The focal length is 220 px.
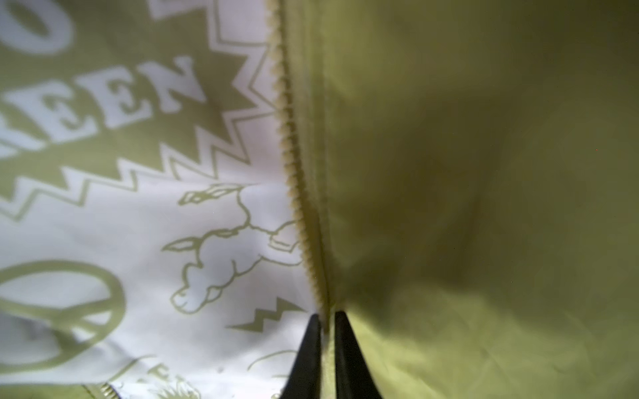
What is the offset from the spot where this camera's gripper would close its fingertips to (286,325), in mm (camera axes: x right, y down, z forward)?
(-15, 0, -2)

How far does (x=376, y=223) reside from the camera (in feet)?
0.255

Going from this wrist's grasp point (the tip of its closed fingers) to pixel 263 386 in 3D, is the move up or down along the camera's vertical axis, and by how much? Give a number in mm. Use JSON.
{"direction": "down", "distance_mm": 36}

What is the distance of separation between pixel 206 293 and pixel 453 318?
10.2 cm

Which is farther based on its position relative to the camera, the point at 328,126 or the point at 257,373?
the point at 257,373

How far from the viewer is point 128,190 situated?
0.063 m

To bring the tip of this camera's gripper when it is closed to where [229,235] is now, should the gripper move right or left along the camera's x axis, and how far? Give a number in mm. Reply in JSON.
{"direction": "left", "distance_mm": 32}

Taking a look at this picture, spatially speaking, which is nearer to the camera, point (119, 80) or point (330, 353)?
point (119, 80)

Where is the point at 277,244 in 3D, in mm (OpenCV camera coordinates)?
(-17, 16, 78)

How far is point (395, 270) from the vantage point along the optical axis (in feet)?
0.282

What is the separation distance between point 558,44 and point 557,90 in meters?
0.012

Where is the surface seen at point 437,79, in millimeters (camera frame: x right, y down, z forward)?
(31, -31, 62)

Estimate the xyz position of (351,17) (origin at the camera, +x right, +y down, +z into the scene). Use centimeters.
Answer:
(0.7, -4.2, 5.6)

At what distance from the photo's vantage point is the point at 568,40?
60 mm

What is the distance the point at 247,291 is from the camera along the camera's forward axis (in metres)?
0.085

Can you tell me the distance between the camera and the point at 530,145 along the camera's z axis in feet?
0.232

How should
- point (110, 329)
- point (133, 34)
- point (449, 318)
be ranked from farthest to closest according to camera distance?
point (449, 318)
point (110, 329)
point (133, 34)

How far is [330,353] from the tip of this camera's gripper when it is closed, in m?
0.011

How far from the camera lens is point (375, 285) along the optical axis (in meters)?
0.088

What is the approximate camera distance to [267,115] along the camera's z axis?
0.199 feet

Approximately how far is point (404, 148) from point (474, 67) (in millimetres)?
27

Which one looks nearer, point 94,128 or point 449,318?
point 94,128

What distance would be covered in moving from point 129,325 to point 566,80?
157 millimetres

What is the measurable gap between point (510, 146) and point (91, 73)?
11.4cm

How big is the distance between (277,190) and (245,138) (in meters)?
0.017

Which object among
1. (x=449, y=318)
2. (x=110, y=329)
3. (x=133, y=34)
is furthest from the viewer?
(x=449, y=318)

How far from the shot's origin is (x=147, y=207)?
67 millimetres
